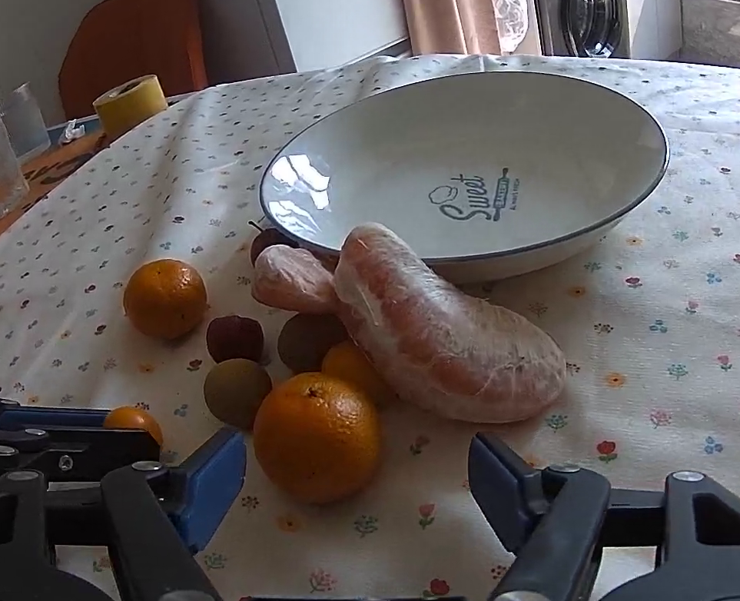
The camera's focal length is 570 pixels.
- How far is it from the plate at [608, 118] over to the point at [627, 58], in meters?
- around 1.972 meters
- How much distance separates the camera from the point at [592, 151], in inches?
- around 11.4 inches
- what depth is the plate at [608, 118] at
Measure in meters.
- around 0.289 meters
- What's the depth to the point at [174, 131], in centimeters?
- around 53.0 centimeters
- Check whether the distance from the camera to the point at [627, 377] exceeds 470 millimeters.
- no
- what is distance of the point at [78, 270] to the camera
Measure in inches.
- around 13.6 inches
